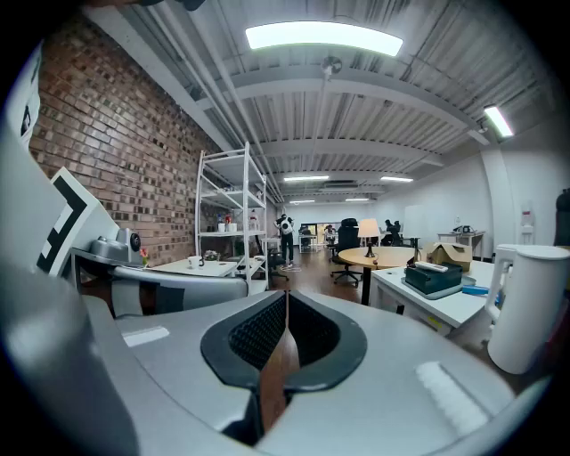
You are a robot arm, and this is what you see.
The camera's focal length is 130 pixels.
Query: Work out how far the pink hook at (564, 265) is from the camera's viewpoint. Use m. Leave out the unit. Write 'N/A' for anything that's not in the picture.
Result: N/A
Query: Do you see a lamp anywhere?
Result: yes
